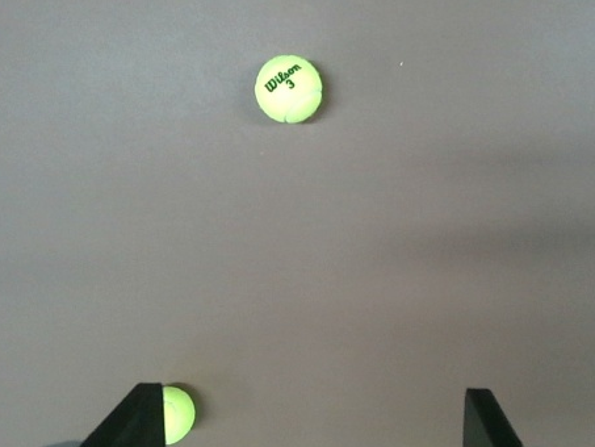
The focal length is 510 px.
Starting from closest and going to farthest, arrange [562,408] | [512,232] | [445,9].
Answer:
[445,9], [512,232], [562,408]

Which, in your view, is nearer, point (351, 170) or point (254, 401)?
point (351, 170)

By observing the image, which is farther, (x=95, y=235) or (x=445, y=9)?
(x=95, y=235)

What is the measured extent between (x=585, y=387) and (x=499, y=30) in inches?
17.37

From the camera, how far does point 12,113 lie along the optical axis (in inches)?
24.06

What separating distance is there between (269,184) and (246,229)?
0.06m

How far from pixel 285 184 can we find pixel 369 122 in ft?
0.39

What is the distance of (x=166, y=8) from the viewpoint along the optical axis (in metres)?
0.56

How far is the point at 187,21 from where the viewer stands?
563mm

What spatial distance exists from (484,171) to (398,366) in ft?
0.85

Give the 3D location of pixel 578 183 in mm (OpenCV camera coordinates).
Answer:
(319, -46, 548)

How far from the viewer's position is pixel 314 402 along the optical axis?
64.8cm

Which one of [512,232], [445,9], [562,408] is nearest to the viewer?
[445,9]

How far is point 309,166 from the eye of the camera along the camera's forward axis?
58.2 cm

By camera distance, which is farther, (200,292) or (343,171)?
(200,292)

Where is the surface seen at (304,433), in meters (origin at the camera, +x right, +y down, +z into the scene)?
(0.009, 0.272, 0.660)

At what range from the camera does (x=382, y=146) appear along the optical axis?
56.7 cm

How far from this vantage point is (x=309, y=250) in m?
0.60

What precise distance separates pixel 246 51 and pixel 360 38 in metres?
0.12

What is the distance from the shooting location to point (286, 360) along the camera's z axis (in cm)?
64.0

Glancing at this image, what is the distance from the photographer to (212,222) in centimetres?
61.1

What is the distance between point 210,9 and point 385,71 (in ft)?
0.66

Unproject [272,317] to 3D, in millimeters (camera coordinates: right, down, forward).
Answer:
(-30, 115, 629)
